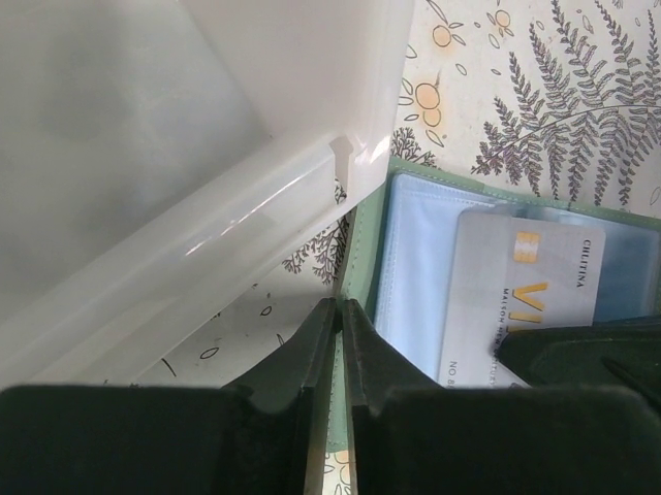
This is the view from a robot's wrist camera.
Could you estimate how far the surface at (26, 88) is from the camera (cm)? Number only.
11.2
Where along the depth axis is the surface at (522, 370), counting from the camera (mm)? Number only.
164
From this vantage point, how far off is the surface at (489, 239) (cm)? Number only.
16.6
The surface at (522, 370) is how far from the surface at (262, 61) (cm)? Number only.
14.1
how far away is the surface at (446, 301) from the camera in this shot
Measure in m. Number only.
0.168
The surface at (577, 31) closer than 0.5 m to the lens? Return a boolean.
True
